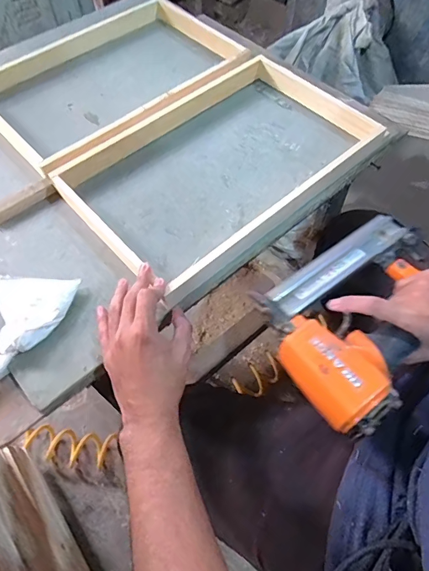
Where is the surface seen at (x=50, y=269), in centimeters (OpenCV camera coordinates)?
(-19.7, -2.0, 48.3)

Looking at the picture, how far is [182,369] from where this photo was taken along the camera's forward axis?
39.6 centimetres

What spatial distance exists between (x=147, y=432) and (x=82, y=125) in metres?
0.479

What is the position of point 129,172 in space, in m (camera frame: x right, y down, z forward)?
(-0.116, -0.155, 0.551)

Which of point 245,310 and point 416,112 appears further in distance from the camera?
point 245,310

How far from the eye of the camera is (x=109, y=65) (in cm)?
70.0

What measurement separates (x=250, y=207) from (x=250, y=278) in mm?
523

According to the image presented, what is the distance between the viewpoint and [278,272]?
0.945 m

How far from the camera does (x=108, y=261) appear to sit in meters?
0.488

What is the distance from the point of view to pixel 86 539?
0.728 m

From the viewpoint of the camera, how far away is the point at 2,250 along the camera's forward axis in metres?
0.498

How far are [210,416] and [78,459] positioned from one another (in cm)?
43.5

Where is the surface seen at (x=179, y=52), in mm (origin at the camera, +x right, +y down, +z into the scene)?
(-61, -410, 709)

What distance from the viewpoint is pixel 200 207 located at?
1.731 ft

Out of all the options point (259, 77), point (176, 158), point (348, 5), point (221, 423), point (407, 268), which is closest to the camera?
point (407, 268)

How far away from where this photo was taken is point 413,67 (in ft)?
2.643

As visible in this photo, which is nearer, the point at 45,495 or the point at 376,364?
the point at 376,364

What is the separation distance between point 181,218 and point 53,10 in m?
1.155

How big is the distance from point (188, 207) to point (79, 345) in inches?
8.72

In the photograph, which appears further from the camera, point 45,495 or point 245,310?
point 245,310

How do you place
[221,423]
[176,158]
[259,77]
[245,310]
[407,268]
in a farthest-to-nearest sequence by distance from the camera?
1. [245,310]
2. [259,77]
3. [176,158]
4. [221,423]
5. [407,268]

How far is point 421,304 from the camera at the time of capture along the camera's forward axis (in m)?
0.375

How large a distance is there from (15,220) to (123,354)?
0.864ft
